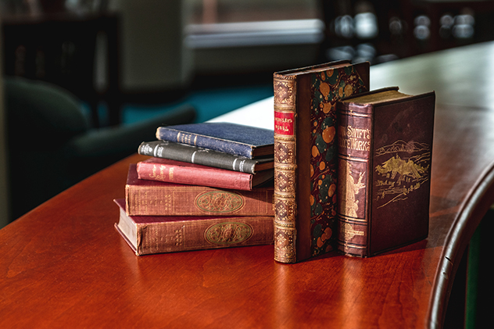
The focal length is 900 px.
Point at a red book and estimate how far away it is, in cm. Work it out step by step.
Pixel: (383, 169)
Opposite edges: (375, 254), (391, 88)
Apparent span = √((391 − 375)² + (254 − 88)²) = 167 px
Physical span ≈ 20.1 cm
Depth = focal length × physical span ÷ apparent span = 900 × 20.1 ÷ 167 = 108.3 cm
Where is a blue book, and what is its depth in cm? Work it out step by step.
Pixel: (222, 138)
Opposite edges: (156, 132), (273, 143)
Apparent span = √((273 − 156)² + (143 − 132)²) = 118 px
Physical span ≈ 15.0 cm
Depth = focal length × physical span ÷ apparent span = 900 × 15.0 ÷ 118 = 114.4 cm
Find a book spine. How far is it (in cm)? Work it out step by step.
Pixel: (284, 168)
Opposite edges: (284, 76), (284, 262)
Apparent span = 262 − 76 = 186 px
Physical span ≈ 21.7 cm
Depth = focal length × physical span ÷ apparent span = 900 × 21.7 ÷ 186 = 105.0 cm
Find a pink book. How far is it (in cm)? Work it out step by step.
Pixel: (199, 174)
Opposite edges: (137, 168), (271, 179)
Apparent span = √((271 − 137)² + (179 − 168)²) = 134 px
Physical span ≈ 16.7 cm
Depth = focal length × physical span ÷ apparent span = 900 × 16.7 ÷ 134 = 112.2 cm
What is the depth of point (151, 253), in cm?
111.4
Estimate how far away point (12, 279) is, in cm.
105.8
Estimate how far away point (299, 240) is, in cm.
108.2
